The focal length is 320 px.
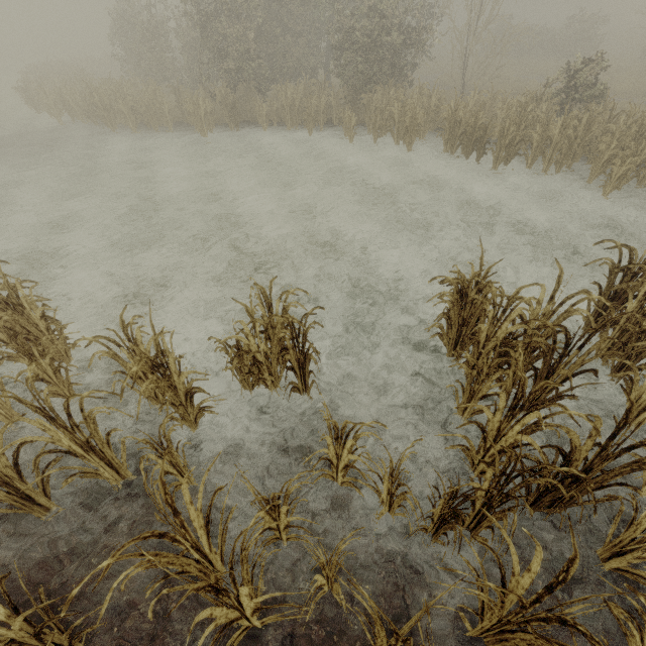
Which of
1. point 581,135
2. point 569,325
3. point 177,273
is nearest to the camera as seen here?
point 569,325

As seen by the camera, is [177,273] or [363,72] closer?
[177,273]

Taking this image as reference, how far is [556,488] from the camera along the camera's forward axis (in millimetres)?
3186

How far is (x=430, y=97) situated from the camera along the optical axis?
13633mm

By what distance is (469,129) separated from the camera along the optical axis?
445 inches

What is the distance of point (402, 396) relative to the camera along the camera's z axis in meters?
4.88

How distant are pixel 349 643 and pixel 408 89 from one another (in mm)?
23901

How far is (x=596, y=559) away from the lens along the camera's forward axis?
10.9 feet

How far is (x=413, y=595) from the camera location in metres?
3.15

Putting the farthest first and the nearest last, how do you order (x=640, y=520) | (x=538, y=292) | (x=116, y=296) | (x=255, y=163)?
(x=255, y=163) > (x=116, y=296) > (x=538, y=292) > (x=640, y=520)

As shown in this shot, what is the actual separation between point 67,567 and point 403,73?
2056 centimetres

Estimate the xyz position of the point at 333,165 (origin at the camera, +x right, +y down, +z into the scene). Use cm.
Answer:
(41, -611, 1249)

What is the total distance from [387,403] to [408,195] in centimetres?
771

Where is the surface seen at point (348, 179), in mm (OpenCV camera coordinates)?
(908, -5072, 11391)

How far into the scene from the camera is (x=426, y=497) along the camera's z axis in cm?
382

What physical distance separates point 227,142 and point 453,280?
48.3 feet

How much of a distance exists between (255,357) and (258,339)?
49 centimetres

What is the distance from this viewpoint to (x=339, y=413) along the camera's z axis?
4.68m

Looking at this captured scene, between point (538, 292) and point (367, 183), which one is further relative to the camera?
point (367, 183)

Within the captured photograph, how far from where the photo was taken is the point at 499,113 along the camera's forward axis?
1306 cm

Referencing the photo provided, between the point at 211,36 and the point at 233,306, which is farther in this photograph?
the point at 211,36
